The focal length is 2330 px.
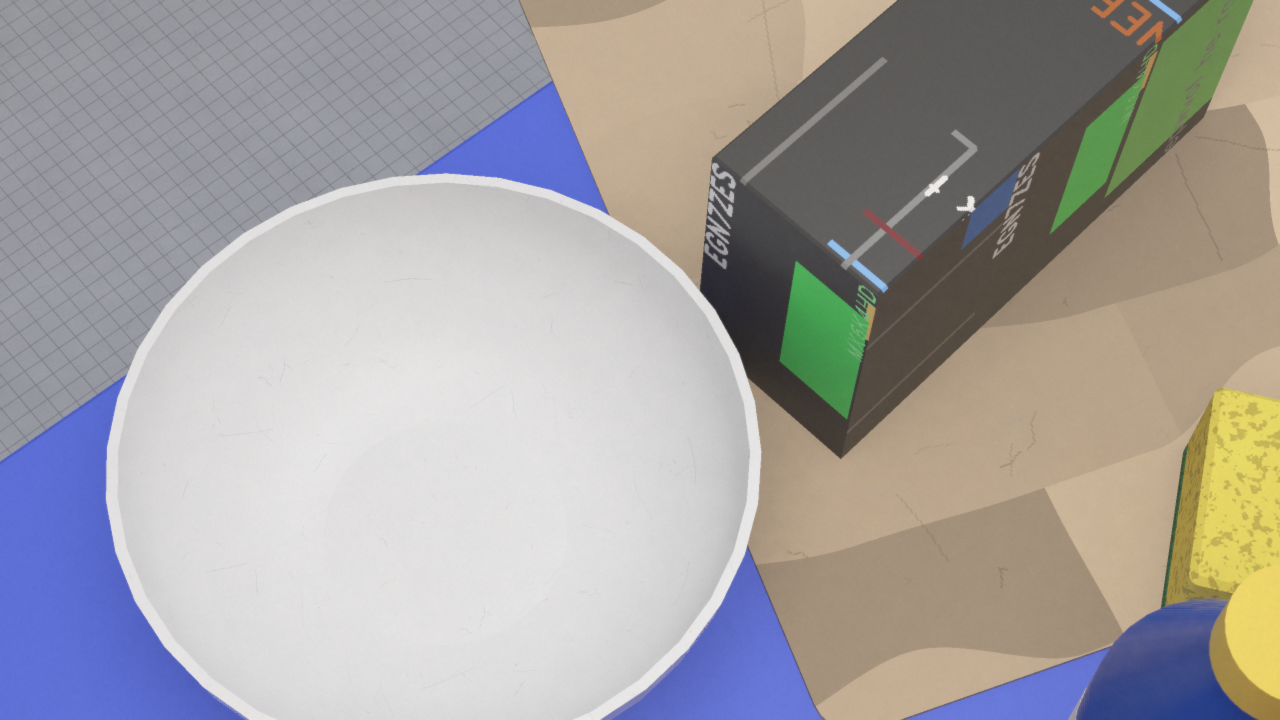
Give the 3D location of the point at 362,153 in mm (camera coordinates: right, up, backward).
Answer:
(-182, 135, -1525)

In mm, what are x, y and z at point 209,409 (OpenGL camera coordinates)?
(-122, -14, -660)

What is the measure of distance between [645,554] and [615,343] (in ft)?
0.208

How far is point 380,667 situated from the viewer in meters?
0.647

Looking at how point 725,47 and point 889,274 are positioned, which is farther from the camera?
point 725,47

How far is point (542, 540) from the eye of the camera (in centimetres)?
66.8

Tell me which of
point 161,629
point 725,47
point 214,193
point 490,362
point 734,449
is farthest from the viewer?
point 214,193

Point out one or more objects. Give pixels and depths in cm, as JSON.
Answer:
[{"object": "bowl", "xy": [434, 460], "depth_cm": 67.9}]

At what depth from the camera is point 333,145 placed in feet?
5.011

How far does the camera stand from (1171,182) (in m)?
0.732

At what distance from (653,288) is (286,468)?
0.390 feet

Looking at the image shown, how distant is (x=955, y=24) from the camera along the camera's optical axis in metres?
0.638

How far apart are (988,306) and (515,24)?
92.6 centimetres

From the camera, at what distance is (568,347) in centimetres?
68.3

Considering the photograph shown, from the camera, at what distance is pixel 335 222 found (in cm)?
66.4

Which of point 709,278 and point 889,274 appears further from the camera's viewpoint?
point 709,278

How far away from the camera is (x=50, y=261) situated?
1.482 meters

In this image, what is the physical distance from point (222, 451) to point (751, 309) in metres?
0.156
